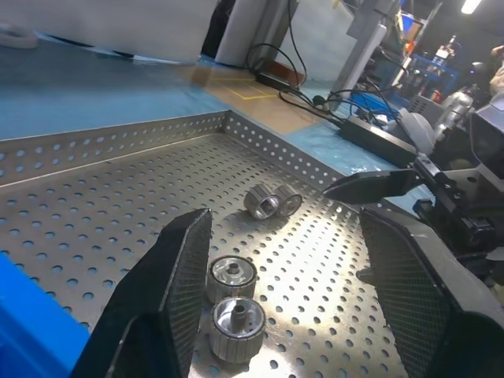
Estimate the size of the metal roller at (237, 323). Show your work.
Actual span ≈ 3.8 cm
Edge pixels: (234, 362), (240, 298)
Span in the image = √((240 − 234)² + (362 − 298)²) = 64 px
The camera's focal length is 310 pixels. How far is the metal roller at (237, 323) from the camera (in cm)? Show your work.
Distance from the camera = focal length × actual span / span in the image = 310 × 3.8 / 64 = 18.4 cm
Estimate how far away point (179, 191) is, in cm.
32.1
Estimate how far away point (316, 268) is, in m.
0.299
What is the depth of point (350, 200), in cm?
23.8
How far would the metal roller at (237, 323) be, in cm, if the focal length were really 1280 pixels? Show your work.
Distance from the camera = focal length × actual span / span in the image = 1280 × 3.8 / 64 = 76.0 cm
